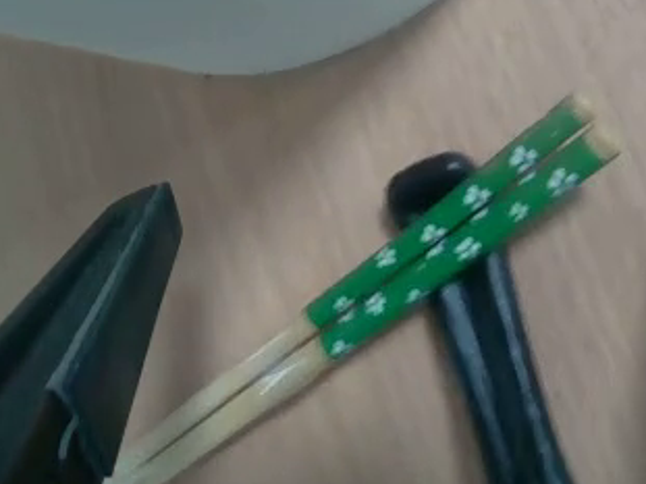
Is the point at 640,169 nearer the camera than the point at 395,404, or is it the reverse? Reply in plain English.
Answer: The closer one is the point at 640,169.
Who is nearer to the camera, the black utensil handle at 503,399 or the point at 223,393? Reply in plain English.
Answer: That's the black utensil handle at 503,399.
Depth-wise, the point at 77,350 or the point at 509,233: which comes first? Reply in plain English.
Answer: I'd say the point at 77,350.
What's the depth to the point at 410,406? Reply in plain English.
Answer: The point at 410,406 sits about 142 millimeters away.
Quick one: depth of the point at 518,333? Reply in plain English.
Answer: I'd say 127 millimeters.
